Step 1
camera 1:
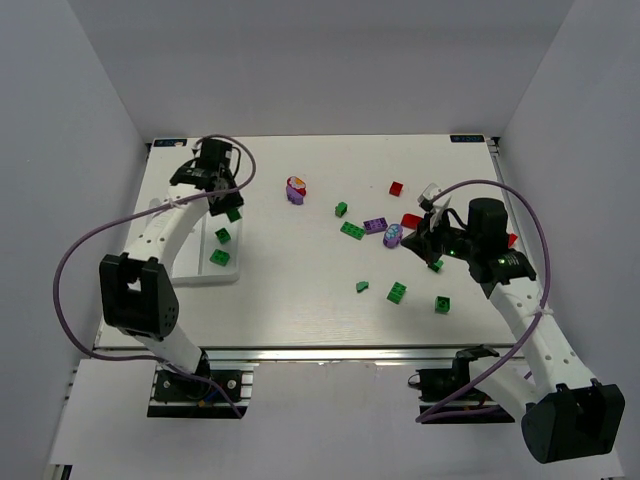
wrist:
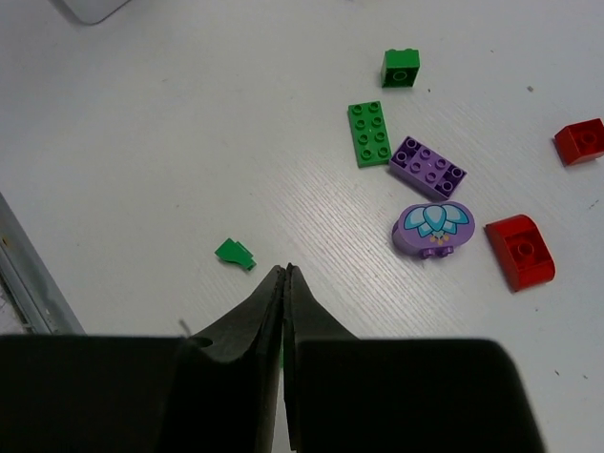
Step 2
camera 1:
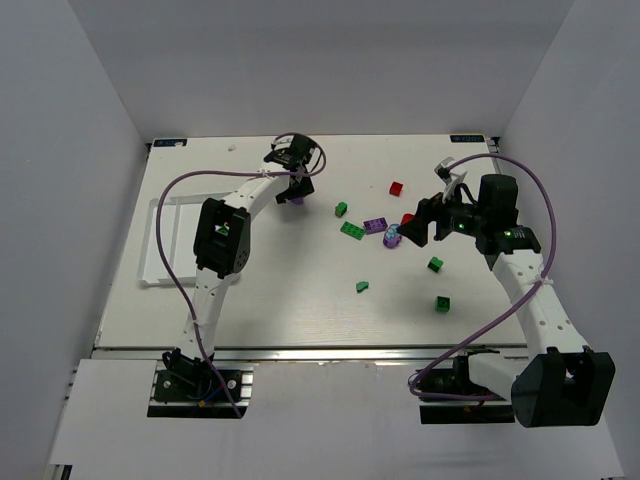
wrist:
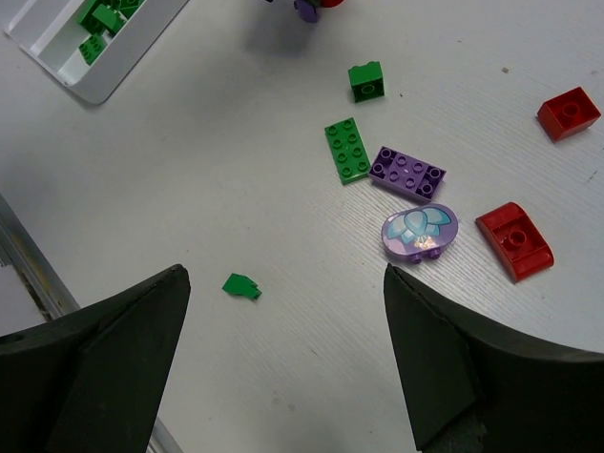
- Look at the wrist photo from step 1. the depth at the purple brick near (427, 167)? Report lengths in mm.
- The purple brick near (427, 167) sits about 337 mm away.
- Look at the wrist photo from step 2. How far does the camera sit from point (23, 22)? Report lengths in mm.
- About 526 mm from the camera.
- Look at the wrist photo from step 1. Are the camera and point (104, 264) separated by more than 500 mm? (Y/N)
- N
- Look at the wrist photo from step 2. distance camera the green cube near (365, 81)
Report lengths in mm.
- About 363 mm.
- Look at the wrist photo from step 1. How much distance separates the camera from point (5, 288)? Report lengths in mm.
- Maybe 349 mm.
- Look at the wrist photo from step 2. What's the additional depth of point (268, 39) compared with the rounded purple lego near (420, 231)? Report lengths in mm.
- It's 131 mm farther away.
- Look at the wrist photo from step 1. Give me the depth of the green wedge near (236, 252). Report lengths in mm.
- About 331 mm from the camera.
